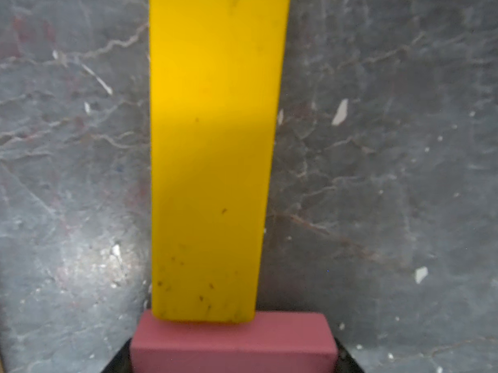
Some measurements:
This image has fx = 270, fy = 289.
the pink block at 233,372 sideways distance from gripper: left by 0.2 cm
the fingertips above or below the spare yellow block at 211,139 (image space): below
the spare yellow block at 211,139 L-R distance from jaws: left by 0.7 cm
